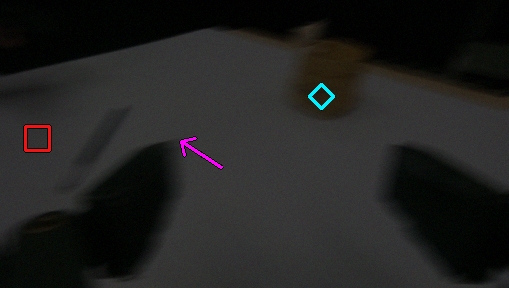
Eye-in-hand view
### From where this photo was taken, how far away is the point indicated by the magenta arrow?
0.298 metres

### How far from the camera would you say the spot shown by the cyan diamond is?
0.312 metres

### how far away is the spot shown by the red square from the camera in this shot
0.306 metres

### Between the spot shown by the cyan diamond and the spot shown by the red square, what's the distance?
0.340 metres

